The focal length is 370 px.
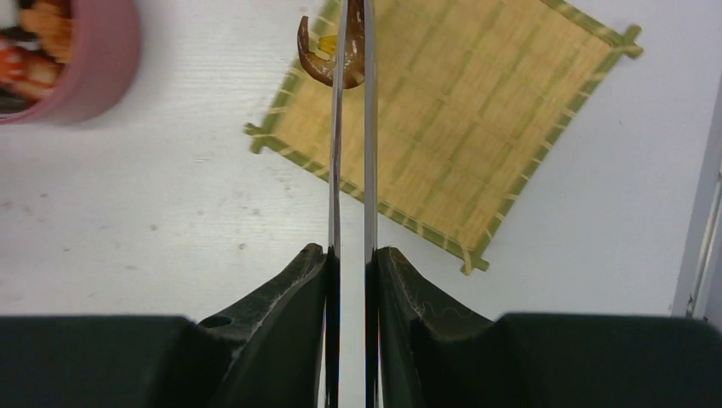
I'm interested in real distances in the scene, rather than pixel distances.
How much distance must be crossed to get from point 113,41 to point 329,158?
6.73 inches

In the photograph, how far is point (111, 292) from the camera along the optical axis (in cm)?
33.3

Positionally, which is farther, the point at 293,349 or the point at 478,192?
the point at 478,192

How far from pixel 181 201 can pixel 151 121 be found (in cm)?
7.0

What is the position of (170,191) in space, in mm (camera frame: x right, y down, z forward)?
(-160, -10, 314)

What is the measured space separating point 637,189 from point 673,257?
0.079m

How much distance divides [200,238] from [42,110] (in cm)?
14.3

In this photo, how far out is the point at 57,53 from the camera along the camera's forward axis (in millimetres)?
257

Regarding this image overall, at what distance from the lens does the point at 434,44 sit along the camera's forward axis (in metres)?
0.287

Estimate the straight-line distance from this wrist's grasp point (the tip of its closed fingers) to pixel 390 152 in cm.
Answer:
16.9

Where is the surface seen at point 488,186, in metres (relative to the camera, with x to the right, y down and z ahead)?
(0.109, -0.014, 0.310)

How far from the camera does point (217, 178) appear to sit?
31.2cm

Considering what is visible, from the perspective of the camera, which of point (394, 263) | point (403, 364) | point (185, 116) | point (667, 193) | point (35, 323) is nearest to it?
point (35, 323)

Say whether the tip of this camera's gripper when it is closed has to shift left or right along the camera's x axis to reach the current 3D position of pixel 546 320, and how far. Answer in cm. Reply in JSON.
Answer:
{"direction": "right", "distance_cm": 2.0}

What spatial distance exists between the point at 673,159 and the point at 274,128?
340 millimetres

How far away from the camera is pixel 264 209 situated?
1.048 feet

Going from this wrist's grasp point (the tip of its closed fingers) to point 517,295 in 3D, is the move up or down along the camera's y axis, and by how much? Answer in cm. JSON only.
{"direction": "down", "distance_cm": 6.8}

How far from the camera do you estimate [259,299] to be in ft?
0.283

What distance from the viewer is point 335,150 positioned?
0.973 ft

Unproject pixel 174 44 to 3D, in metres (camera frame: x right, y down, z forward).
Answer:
(-0.144, -0.125, 0.288)

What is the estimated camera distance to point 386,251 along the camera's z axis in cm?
12.7

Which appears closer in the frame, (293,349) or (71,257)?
(293,349)

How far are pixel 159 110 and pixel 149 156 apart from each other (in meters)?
0.040

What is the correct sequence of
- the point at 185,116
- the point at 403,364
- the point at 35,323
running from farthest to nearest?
the point at 185,116
the point at 403,364
the point at 35,323

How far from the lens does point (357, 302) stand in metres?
0.339

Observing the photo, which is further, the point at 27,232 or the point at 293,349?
the point at 27,232

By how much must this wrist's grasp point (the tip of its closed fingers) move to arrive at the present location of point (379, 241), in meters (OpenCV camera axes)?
(0.022, 0.016, 0.177)
